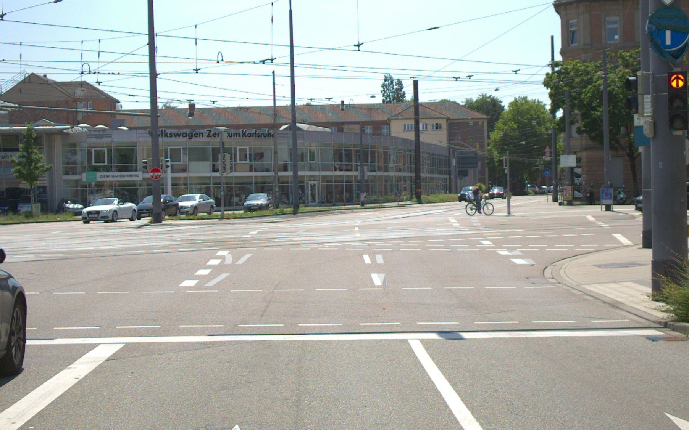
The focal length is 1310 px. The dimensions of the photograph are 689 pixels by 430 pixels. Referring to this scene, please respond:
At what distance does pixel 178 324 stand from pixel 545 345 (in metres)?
4.59

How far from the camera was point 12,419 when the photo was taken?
8.97 metres

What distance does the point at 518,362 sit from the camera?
1224 centimetres

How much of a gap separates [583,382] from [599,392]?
38 cm

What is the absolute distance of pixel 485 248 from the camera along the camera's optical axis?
33.4 meters

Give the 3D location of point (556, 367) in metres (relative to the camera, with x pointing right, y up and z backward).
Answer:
(1.90, -1.36, -11.76)

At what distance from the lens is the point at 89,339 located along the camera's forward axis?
1403 cm

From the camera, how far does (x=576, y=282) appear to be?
75.5 feet

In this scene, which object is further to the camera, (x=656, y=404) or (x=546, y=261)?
(x=546, y=261)

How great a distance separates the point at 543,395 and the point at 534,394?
0.08 meters

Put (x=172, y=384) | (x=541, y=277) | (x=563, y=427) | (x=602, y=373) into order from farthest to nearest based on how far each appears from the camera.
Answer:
(x=541, y=277)
(x=602, y=373)
(x=172, y=384)
(x=563, y=427)

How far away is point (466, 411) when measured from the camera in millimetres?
9401

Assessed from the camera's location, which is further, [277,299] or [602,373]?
[277,299]

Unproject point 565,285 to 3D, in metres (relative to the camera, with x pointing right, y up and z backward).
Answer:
(3.75, -1.20, -22.24)

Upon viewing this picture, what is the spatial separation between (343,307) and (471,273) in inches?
316

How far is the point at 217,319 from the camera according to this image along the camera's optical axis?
16070mm

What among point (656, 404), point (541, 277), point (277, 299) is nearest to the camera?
point (656, 404)

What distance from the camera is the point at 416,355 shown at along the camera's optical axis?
12514 millimetres

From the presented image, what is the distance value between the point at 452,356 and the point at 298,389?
2537 mm

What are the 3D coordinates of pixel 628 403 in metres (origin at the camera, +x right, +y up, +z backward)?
(2.10, -1.39, -9.72)

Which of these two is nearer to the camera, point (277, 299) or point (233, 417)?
point (233, 417)

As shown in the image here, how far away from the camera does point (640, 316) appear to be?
16.8 metres

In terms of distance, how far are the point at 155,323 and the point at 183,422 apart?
22.7 feet
